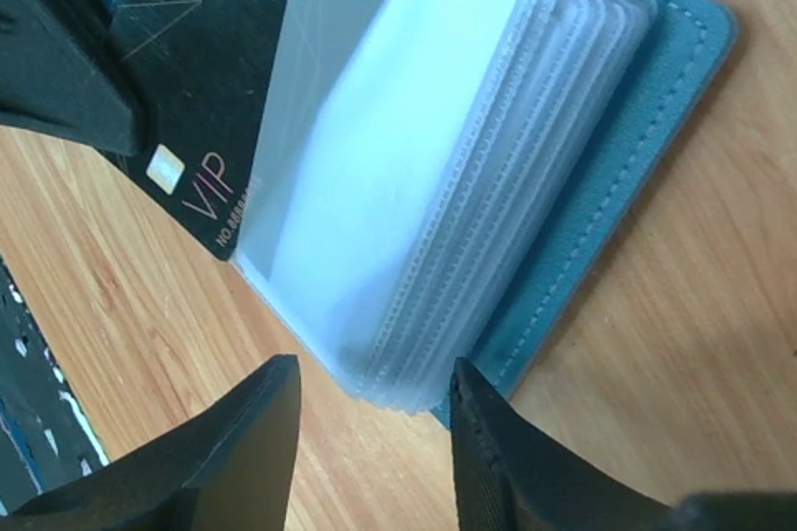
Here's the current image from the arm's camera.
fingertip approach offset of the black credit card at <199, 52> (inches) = 2
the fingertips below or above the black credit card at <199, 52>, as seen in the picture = below
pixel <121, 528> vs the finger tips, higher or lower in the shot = lower
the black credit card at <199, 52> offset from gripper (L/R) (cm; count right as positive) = -4
